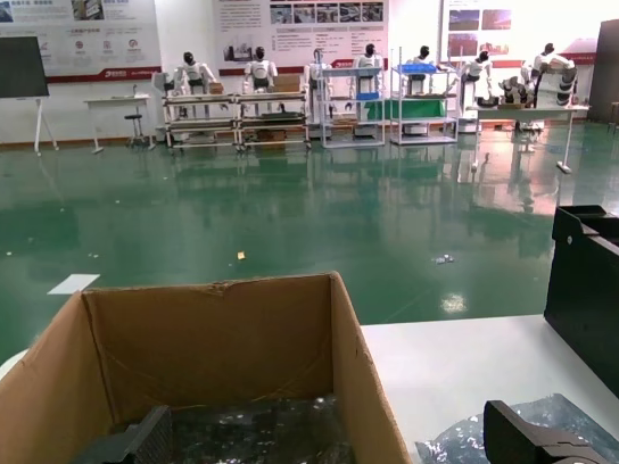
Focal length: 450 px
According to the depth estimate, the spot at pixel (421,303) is 2.39 meters from the camera.
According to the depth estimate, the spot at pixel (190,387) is 0.46 meters from the camera.
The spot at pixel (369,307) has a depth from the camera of 2.39 meters.
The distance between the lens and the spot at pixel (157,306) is 0.43 meters.
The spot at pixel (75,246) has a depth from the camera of 3.25 meters.
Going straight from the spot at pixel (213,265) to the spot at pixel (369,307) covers 1.09 meters.
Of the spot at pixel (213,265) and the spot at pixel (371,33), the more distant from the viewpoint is the spot at pixel (371,33).
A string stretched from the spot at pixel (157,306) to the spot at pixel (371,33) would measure 6.71 meters.
